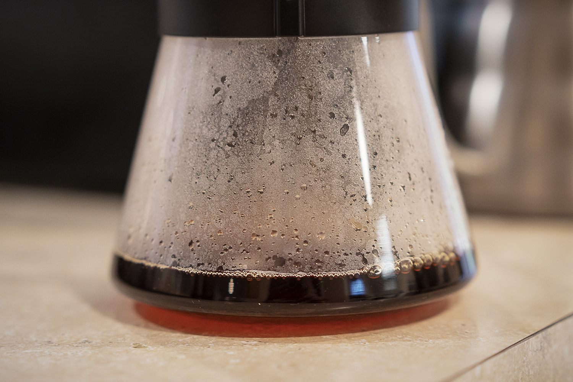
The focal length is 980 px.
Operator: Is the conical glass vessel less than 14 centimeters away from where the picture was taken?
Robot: No
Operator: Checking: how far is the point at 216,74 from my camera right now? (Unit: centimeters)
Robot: About 36 centimeters
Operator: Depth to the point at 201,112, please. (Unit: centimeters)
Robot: About 36 centimeters
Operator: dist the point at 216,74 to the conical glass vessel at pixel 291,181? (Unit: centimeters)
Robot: About 5 centimeters
